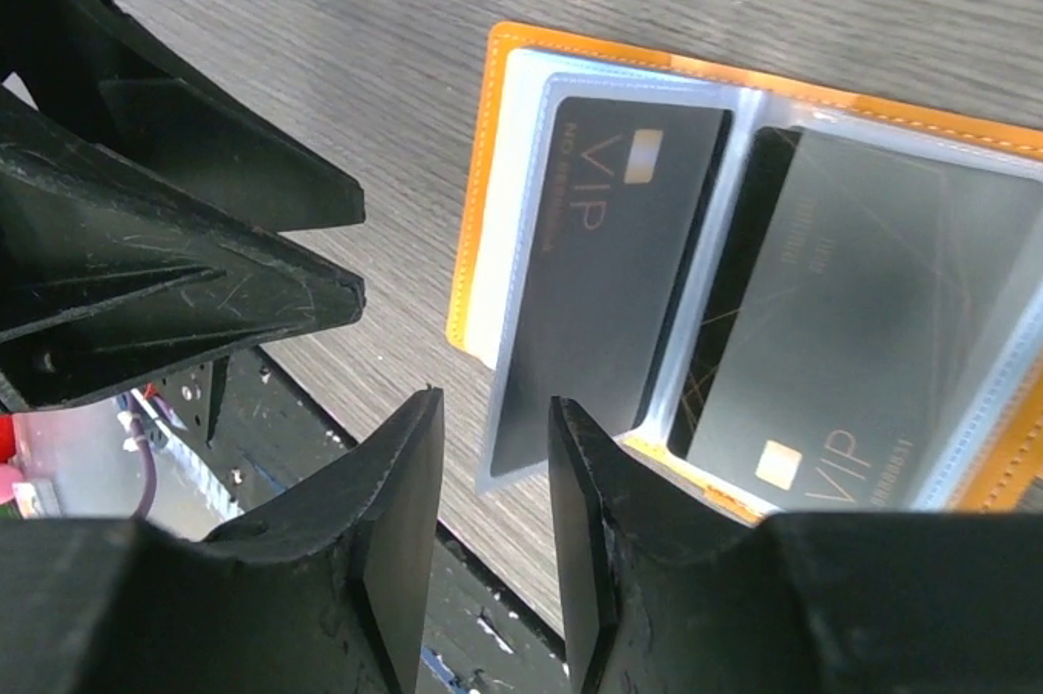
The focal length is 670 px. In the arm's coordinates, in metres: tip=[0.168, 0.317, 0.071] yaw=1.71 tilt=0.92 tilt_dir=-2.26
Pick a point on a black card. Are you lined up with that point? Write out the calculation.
Black card: at (612, 255)
Spot straight below the gripper: (489, 409)
Offset right in the picture: about 0.018 m
Offset up in the picture: about 0.034 m
Picture right, in the arm's axes = (cos(yaw), sin(yaw)) = (cos(1.71), sin(1.71)) = (-0.139, 0.990)
Picture up, in the arm's axes = (-sin(yaw), cos(yaw)) = (-0.990, -0.139)
Move = offset right * picture right + offset up * picture up = 0.018 * (-0.139, 0.990) + 0.034 * (-0.990, -0.139) = (-0.036, 0.013) m
New position = tip + move = (0.168, 0.317) + (-0.036, 0.013) = (0.132, 0.330) m
Distance to move = sqrt((-0.036)^2 + 0.013^2) = 0.038 m
Lined up (within 0.02 m)? 0.038 >= 0.02, so no
